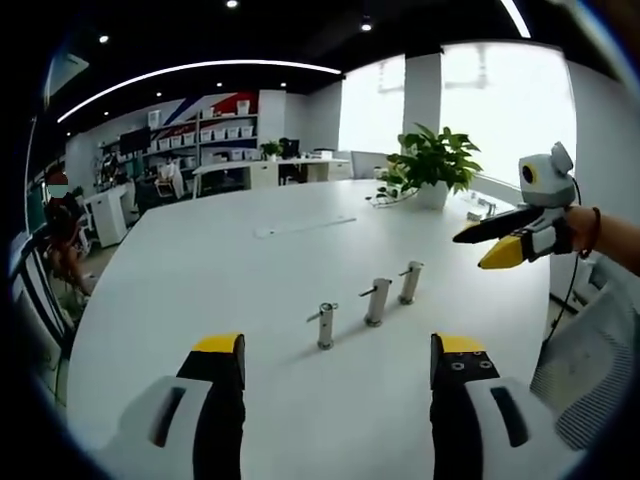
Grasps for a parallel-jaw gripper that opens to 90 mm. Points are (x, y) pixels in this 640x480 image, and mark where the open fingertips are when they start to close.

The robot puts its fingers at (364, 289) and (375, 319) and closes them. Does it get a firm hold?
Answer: Yes

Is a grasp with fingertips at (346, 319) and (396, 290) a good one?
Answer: Yes

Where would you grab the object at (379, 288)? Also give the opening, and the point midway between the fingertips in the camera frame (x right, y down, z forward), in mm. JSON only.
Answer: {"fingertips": [[365, 290], [386, 315]], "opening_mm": 52, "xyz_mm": [51, 72, 251]}

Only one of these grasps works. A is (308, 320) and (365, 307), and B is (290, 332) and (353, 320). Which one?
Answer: B

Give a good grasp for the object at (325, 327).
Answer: [[314, 310], [336, 347]]

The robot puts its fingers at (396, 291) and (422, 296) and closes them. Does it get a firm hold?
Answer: No

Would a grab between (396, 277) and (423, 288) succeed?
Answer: Yes

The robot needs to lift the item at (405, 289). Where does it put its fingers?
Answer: [[398, 279], [422, 284]]

